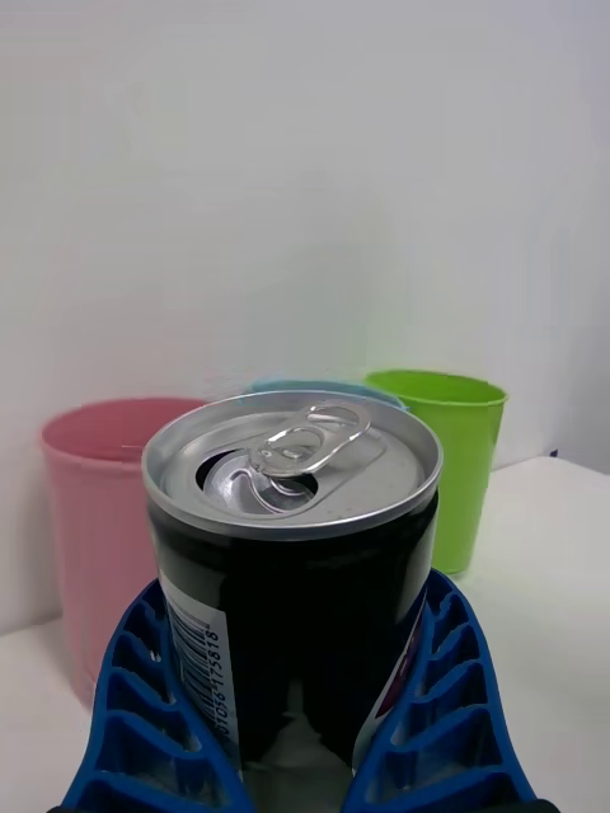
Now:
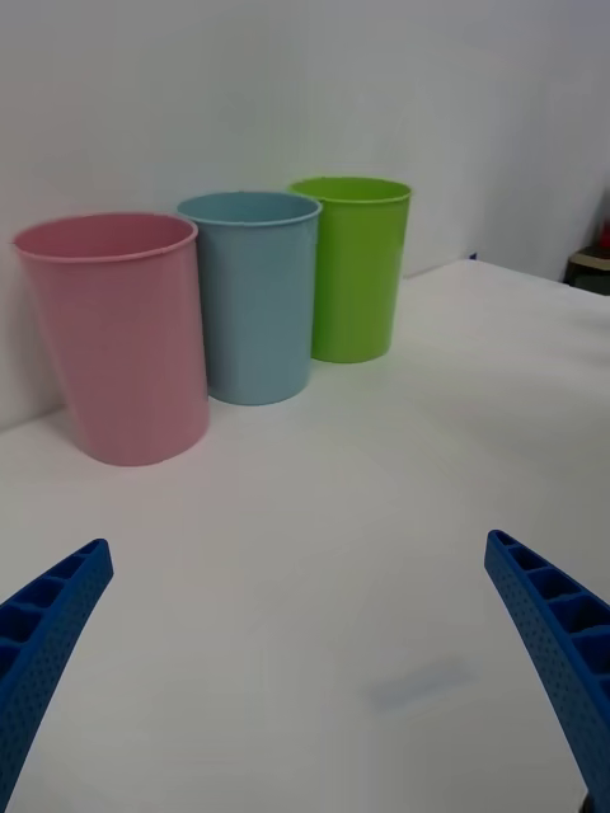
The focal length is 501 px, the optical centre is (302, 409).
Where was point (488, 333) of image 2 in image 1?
[592, 558]
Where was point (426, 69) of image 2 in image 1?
[512, 272]
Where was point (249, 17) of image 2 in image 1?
[341, 217]
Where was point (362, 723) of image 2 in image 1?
out of view
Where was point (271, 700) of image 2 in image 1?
out of view
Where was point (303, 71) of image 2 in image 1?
[389, 268]
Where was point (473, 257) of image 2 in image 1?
[554, 454]
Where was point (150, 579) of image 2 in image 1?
out of view
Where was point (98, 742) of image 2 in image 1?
out of view
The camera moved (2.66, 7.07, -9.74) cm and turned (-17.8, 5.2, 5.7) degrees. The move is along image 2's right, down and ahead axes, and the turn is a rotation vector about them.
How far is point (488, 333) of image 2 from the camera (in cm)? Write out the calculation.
Same point in image 1: (592, 558)
Lens distortion: small
Corrected for the turn = (592, 558) rotated by (17.8, -5.2, -5.7) degrees = (531, 371)
Parallax in x = 531 - 488 = 43 px
Pixels from centre = 531 - 302 = 229 px
Depth = (focal length * move right - pixels from centre * move ahead) / parallax = (501 * 2.66 - 229 * (-9.74)) / 43 = (1332.66 - (-2230.46)) / 43 = 3563.12 / 43 = 82.9 cm
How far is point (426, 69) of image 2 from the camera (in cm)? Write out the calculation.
Same point in image 1: (512, 272)
Lens distortion: small
Corrected for the turn = (512, 272) rotated by (17.8, -5.2, -5.7) degrees = (463, 70)
Parallax in x = 463 - 426 = 37 px
Pixels from centre = 463 - 302 = 161 px
Depth = (focal length * move right - pixels from centre * move ahead) / parallax = (501 * 2.66 - 161 * (-9.74)) / 37 = (1332.66 - (-1568.14)) / 37 = 2900.8 / 37 = 78.4 cm
